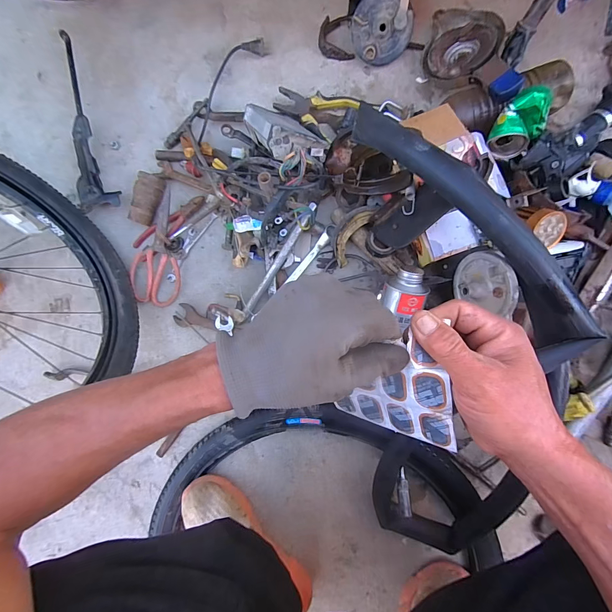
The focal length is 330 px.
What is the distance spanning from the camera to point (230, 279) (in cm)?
58.5

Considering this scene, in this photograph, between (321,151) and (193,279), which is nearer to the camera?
(321,151)

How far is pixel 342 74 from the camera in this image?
0.576 m

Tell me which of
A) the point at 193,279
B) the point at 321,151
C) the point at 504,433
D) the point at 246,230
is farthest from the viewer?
the point at 193,279

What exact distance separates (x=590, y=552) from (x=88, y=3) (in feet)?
3.425

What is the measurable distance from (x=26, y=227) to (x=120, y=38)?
407mm

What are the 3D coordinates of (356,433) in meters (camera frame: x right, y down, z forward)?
(0.082, 0.208, 0.529)

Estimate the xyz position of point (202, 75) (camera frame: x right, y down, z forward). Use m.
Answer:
(-0.192, -0.429, 0.603)

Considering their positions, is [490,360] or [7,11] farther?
[7,11]

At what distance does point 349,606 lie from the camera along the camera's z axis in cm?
56.1

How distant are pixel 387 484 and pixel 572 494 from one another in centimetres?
32.7

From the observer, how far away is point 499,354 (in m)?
0.229

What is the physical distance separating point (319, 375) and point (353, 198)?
41.3cm

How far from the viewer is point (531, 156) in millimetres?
465

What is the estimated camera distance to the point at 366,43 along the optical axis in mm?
539

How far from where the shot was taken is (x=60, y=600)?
0.203 metres

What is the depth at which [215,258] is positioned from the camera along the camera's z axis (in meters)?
0.592

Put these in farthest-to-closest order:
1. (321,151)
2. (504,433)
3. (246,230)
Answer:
(246,230), (321,151), (504,433)

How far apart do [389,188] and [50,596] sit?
1.764ft

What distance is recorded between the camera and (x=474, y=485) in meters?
0.515

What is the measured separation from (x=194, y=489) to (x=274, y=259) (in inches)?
15.89

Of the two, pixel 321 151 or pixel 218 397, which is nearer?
pixel 218 397

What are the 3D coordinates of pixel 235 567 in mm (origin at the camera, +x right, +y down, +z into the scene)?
(-87, 324, 403)
